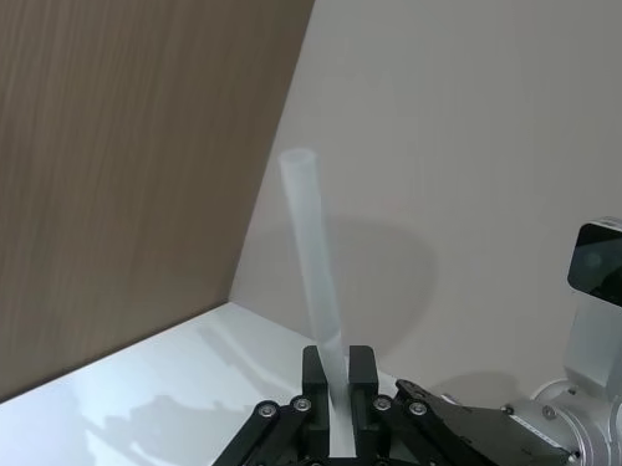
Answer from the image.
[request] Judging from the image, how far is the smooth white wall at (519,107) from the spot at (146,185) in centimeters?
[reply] 49.2 centimeters.
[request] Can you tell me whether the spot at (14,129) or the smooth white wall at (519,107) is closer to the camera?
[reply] The spot at (14,129).
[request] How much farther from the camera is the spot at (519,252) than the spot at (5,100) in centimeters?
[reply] 31.5 centimeters.
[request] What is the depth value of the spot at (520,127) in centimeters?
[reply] 66.4 centimeters.
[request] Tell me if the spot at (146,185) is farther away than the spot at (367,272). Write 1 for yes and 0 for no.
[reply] 0
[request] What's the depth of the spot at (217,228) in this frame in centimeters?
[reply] 74.0 centimeters.
